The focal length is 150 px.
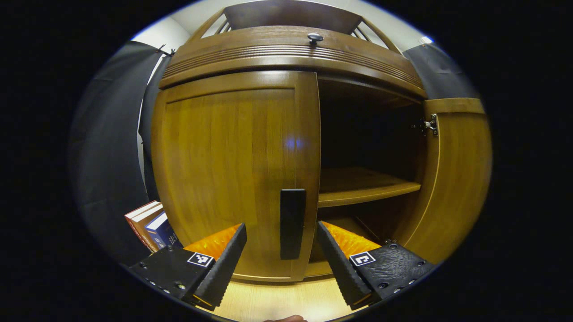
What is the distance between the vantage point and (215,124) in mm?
167

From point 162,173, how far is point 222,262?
7.95 inches

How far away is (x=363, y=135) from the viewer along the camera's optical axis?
46.4cm

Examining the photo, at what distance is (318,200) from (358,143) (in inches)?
15.37

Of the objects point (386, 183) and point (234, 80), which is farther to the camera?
point (386, 183)

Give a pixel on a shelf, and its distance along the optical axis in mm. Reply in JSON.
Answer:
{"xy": [363, 188], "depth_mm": 231}

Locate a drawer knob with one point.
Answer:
[315, 37]

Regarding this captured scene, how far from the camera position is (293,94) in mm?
164

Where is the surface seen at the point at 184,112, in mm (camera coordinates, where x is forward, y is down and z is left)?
(158, -83, 146)

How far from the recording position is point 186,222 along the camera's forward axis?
0.641 feet

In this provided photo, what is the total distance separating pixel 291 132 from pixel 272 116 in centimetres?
3.3

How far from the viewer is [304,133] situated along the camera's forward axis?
17.7 cm

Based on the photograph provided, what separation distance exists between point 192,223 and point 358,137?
567mm

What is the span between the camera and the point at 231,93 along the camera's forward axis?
158 mm

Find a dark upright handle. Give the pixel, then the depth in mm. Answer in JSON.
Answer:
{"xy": [293, 223], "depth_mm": 191}

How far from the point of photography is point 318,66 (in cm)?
15.2

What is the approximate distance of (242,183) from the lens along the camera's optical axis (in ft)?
0.617

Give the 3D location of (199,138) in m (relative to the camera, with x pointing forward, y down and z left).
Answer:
(0.170, -0.038, 0.118)

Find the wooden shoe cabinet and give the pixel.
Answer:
[286,53]
